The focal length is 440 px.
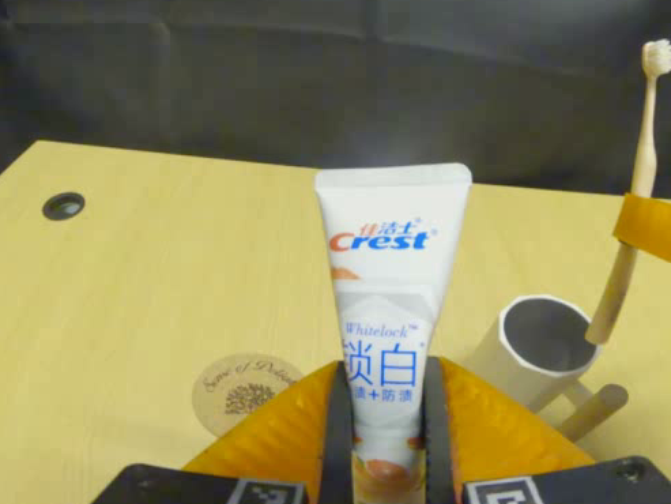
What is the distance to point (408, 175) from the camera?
0.100m

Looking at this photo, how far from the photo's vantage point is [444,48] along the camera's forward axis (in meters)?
0.592

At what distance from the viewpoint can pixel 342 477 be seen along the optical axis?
8.7 cm

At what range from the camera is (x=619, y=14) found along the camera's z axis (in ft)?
1.657

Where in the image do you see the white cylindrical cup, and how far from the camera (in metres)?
(535, 345), 0.308 metres

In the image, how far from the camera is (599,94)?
0.615 metres

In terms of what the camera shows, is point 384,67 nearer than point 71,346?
No

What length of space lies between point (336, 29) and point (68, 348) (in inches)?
23.45

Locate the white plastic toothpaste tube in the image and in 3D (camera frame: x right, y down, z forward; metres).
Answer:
(388, 288), at (0.013, 0.010, 0.108)

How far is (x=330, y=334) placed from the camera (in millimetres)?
409

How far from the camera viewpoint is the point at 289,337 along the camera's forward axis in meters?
0.402

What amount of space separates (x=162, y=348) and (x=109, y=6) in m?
0.615

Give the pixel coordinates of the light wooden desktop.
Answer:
[89, 328]

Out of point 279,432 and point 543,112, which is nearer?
point 279,432

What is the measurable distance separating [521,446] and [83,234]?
20.26 inches

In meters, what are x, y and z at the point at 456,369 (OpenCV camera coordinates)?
(0.039, 0.047, 0.140)

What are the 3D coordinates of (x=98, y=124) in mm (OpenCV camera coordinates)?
(-445, -240, 688)

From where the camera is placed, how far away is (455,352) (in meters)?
0.407

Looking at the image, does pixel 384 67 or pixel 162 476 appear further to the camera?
pixel 384 67

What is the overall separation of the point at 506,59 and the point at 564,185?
12.22 inches

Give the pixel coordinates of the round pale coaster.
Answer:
[245, 390]
